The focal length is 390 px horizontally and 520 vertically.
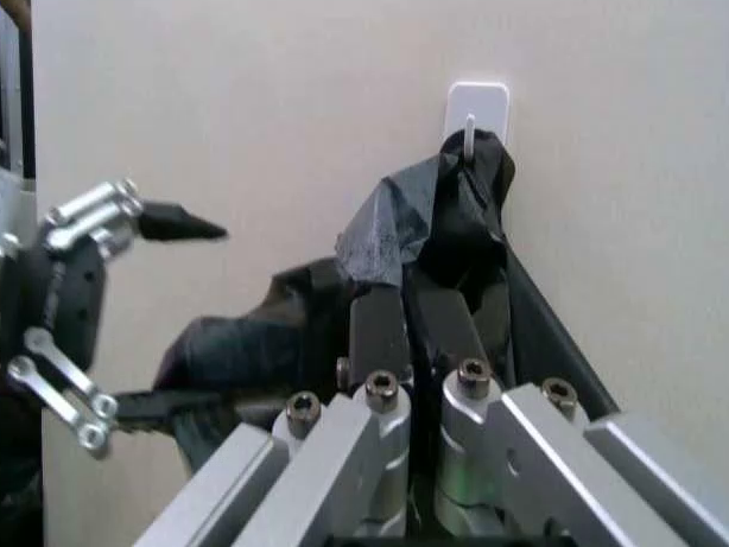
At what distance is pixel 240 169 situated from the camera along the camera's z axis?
0.425 meters

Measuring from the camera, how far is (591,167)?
12.10 inches

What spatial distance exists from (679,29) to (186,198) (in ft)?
1.565

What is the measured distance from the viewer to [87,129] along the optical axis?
0.508 m

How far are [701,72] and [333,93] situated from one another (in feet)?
0.959

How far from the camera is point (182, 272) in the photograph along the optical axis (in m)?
0.465

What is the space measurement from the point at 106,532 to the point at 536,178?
664 millimetres

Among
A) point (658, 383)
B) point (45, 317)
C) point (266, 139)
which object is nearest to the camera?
point (45, 317)

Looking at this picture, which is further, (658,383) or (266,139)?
(266,139)

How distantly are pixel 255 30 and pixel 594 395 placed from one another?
409 millimetres

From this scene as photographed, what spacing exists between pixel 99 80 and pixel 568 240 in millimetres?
567

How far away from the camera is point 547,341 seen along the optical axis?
301mm

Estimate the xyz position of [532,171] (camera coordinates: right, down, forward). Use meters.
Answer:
(0.140, -0.064, 0.323)

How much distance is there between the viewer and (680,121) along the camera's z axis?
285mm

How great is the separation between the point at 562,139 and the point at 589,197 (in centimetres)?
4.1

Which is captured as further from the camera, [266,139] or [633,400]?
[266,139]

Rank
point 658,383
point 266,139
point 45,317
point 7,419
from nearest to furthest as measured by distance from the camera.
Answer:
point 45,317, point 658,383, point 266,139, point 7,419

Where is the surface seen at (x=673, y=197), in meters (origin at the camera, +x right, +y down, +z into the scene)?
(0.231, -0.043, 0.290)

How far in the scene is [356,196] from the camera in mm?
379

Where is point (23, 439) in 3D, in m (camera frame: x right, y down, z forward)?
(-0.535, 0.196, 0.588)

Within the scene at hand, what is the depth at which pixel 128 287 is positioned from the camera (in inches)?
19.68

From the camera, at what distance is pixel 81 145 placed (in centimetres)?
51.4

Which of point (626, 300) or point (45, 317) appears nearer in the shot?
point (45, 317)
